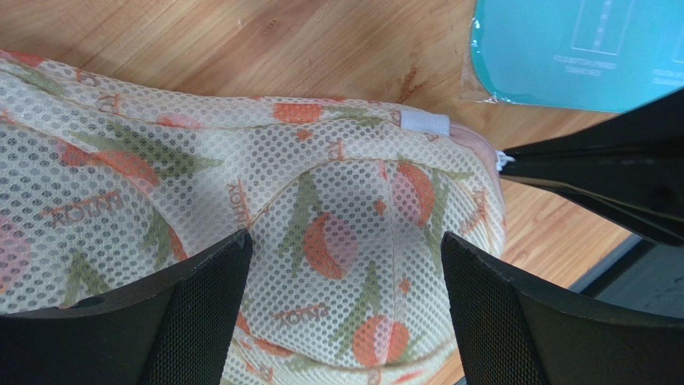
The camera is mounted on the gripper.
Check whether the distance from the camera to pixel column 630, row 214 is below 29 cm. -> yes
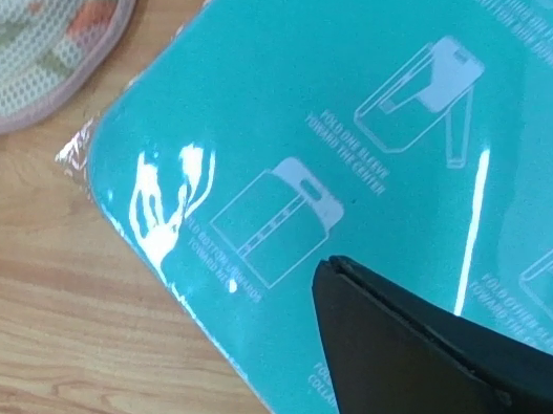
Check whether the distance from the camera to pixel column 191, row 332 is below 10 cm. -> no
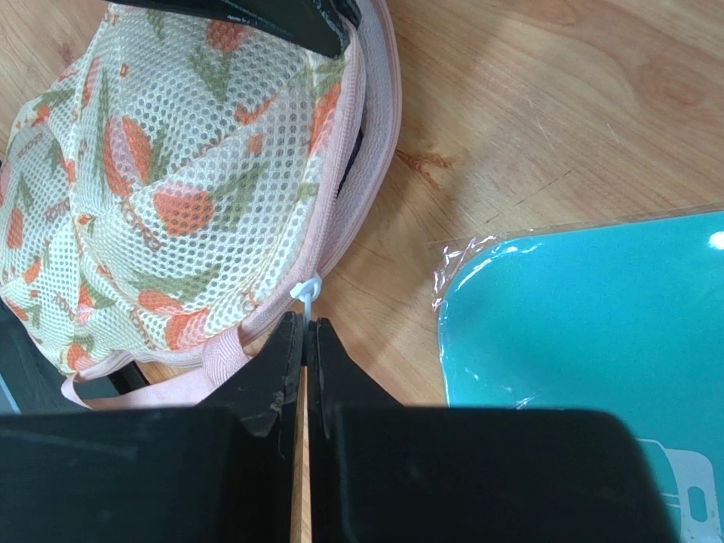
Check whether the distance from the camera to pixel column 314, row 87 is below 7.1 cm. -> no
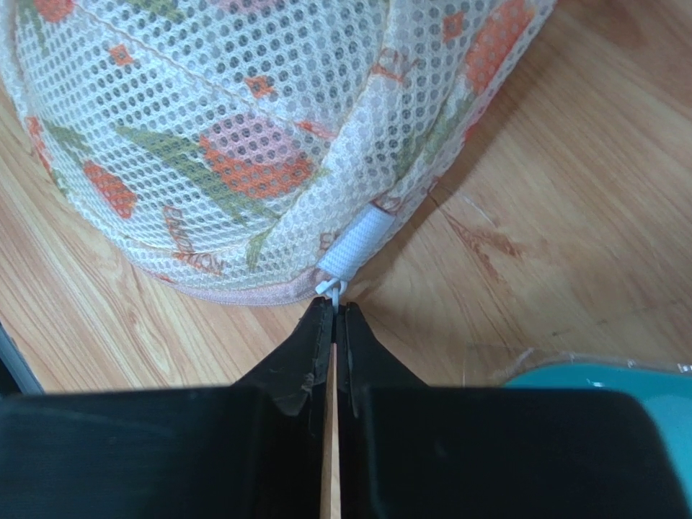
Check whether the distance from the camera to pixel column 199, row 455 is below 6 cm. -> yes
